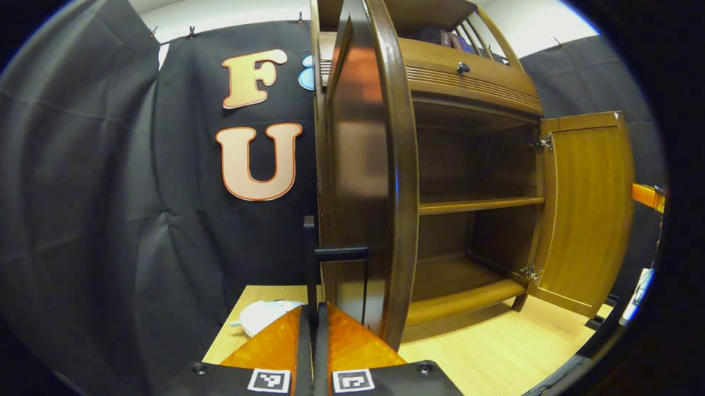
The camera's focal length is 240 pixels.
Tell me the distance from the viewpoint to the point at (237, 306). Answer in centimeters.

It's 56.6 cm away.

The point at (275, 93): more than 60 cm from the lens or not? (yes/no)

yes

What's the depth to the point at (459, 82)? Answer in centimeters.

Its depth is about 36.6 cm.

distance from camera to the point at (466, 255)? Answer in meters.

I'd estimate 0.788 m.

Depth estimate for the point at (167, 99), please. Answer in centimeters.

Depth: 65.9 cm.

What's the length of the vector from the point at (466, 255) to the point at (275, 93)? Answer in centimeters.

Best guess: 98.3 cm.

